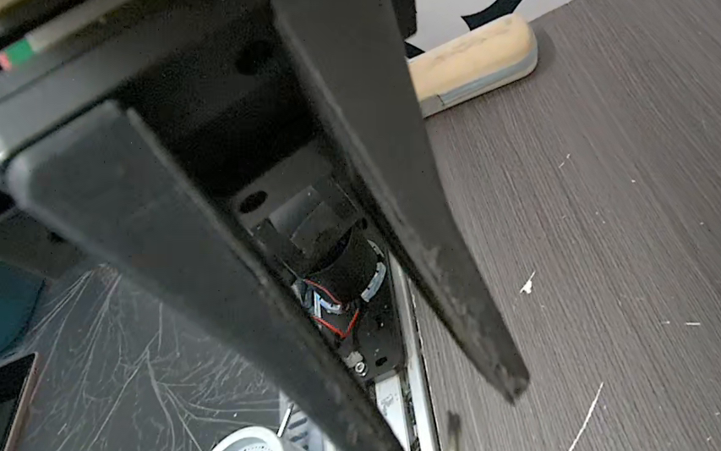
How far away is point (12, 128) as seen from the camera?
0.322ft

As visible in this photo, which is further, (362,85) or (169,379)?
(169,379)

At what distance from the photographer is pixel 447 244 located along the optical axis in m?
0.10

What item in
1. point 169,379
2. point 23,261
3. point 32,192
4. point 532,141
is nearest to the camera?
point 32,192

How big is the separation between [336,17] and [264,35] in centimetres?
1.4

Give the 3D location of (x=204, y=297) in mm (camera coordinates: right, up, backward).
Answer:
(-23, -10, -97)

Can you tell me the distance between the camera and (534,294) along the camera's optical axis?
448 mm

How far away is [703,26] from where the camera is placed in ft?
1.67

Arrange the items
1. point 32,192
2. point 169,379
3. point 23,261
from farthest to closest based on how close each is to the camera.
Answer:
point 169,379
point 23,261
point 32,192

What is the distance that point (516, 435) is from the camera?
396 mm

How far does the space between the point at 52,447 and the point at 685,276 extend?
1.958 ft

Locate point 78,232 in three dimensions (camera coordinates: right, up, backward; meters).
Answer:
(-0.041, 0.000, -0.096)

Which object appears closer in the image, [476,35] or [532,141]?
[532,141]

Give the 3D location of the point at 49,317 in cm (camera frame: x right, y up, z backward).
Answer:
(-35.2, -9.7, -74.8)

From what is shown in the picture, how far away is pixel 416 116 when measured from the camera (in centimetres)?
9.8

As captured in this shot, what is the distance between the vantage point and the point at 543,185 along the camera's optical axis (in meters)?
0.50

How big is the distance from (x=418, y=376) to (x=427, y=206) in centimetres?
38.2

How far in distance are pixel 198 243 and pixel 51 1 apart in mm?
48

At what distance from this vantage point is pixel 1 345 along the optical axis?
0.74 metres

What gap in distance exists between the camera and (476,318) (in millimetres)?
98

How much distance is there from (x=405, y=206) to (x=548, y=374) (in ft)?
1.16

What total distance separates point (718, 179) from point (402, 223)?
42.8cm
